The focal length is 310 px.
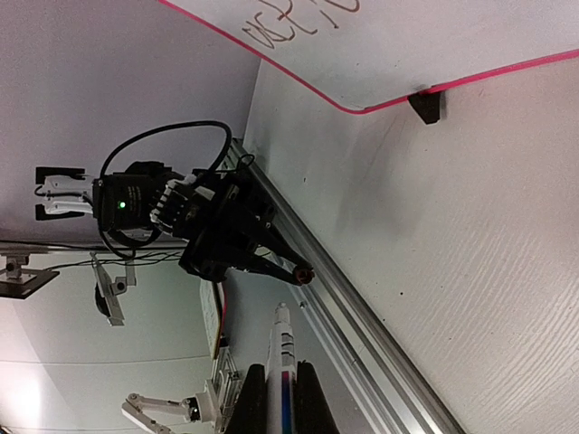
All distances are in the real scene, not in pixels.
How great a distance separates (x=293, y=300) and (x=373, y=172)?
0.813 ft

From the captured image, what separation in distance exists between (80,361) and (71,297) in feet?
1.725

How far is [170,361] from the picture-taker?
1.637 metres

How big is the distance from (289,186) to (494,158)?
1.148 feet

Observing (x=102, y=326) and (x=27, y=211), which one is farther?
(x=102, y=326)

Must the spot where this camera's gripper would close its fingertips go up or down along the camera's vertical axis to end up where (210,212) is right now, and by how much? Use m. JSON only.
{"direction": "up", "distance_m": 0.056}

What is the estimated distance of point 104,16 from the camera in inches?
18.97

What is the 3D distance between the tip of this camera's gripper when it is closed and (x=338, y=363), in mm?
306

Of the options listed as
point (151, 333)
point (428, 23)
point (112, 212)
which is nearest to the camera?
point (428, 23)

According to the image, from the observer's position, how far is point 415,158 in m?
0.276

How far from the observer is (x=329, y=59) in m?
0.239

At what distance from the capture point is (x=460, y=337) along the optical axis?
0.740 ft

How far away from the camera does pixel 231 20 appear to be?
0.722 feet

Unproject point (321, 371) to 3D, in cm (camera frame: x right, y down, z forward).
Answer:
(5.5, 21.8, 40.6)

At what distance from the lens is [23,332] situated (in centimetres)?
115.9

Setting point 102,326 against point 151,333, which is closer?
point 102,326

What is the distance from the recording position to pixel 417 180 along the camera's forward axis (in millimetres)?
275

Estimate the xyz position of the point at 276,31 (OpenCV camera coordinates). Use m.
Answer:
(-0.005, -0.151, 0.221)

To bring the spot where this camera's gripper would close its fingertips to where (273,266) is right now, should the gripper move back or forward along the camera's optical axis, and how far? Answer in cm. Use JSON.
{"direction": "forward", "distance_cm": 16.1}

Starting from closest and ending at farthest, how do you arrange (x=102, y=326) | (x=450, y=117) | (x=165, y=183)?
(x=450, y=117)
(x=165, y=183)
(x=102, y=326)

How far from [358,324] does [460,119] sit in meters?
0.242

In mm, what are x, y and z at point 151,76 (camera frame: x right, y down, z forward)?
(-287, -310, 593)

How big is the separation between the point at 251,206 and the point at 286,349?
19.7 cm

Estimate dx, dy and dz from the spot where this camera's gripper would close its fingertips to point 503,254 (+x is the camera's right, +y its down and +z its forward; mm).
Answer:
(164, -24, 100)

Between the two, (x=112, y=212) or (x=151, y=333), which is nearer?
(x=112, y=212)

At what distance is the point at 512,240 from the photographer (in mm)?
187

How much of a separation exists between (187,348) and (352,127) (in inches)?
65.04
